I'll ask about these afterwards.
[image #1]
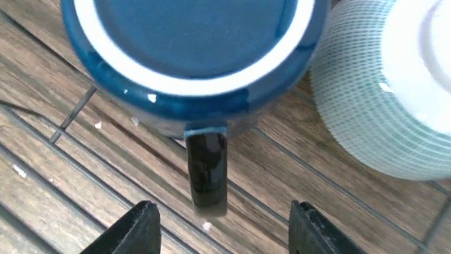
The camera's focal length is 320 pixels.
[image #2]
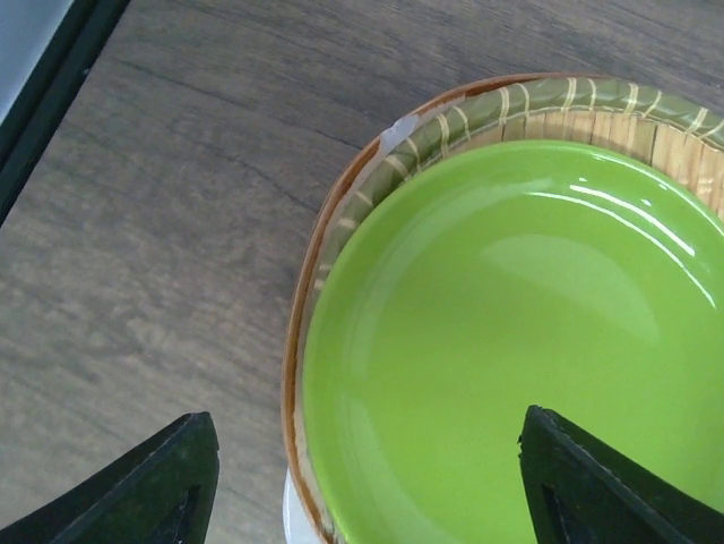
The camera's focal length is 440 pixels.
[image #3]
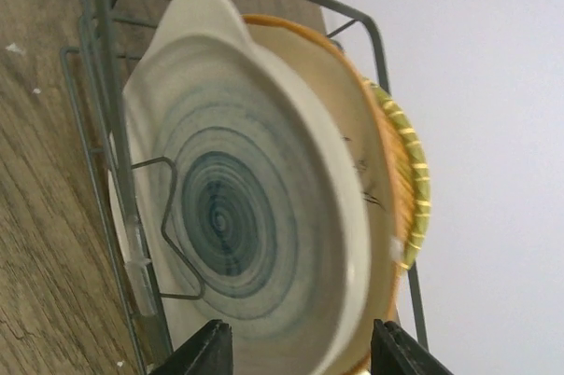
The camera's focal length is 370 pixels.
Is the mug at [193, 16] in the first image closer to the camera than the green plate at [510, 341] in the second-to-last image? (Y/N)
Y
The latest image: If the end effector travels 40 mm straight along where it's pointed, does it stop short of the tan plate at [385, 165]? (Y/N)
Y
